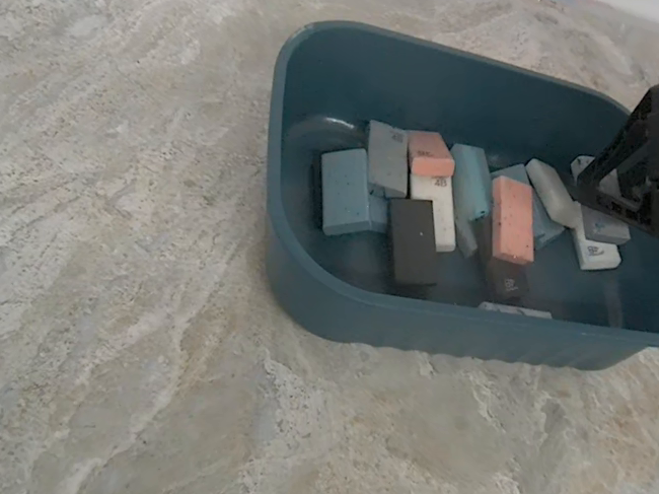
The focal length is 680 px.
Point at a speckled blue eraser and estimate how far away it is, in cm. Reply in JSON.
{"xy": [347, 172], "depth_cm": 36.5}
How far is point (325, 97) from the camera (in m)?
0.394
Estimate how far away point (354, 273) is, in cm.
36.5
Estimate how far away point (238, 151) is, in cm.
38.1
